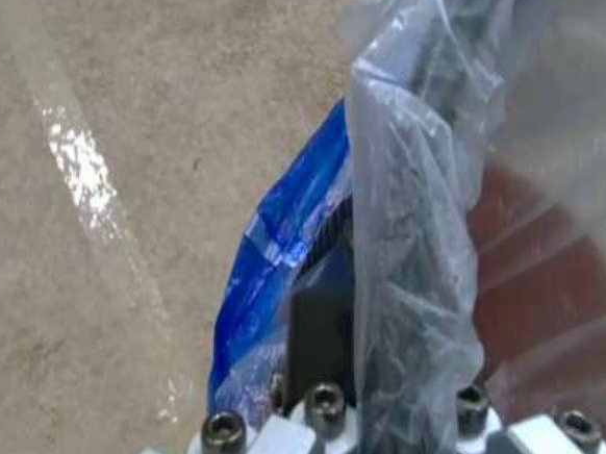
distance between point (x=166, y=436) and point (x=114, y=368) (metres):
0.067
larger camera distance point (x=133, y=176) or point (x=298, y=71):
point (x=298, y=71)
distance between point (x=197, y=298) and point (x=133, y=176) (metres):
0.126
point (x=180, y=434) depth (from camera) (metres):
0.435
